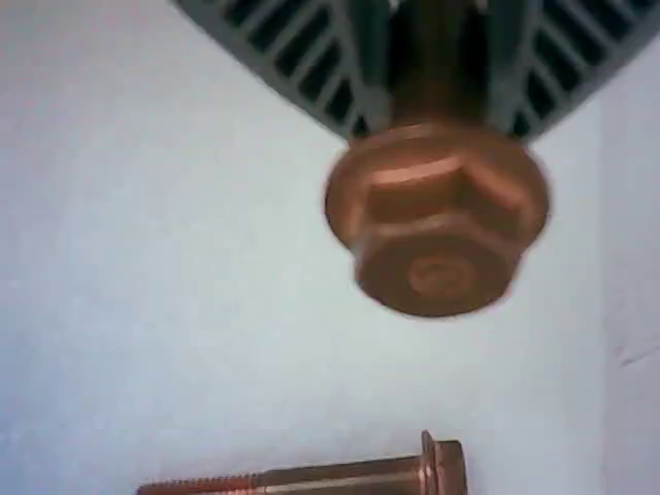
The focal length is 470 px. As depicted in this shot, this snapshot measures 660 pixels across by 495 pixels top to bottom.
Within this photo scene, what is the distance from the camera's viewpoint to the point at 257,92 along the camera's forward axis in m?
0.241

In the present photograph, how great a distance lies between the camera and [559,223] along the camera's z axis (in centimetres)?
23.4

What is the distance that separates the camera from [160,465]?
0.838ft

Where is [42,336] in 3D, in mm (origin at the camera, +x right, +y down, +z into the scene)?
(-150, 52, 256)

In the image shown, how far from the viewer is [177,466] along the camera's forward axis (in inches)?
10.02

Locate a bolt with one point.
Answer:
[438, 222]

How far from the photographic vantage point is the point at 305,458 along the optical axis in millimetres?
248

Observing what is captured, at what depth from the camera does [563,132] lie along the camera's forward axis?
0.761 ft

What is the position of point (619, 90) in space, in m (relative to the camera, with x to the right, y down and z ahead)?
(0.146, -0.074, 0.228)

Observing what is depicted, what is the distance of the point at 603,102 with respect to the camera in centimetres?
22.9

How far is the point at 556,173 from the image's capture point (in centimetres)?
23.3
